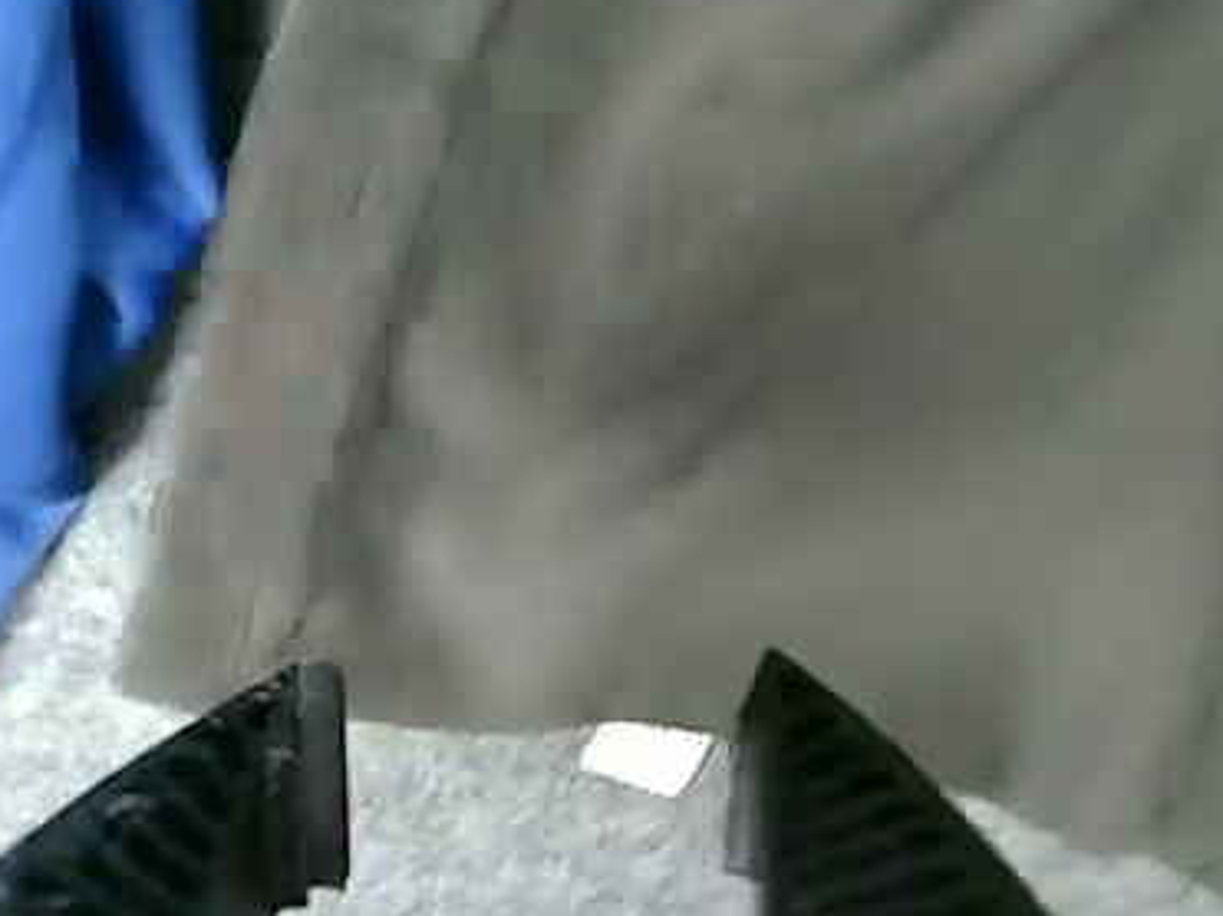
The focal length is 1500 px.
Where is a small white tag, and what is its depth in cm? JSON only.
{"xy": [647, 759], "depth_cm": 19.0}
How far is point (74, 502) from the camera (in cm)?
16.3
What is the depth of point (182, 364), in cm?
15.8
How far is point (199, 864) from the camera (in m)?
0.103
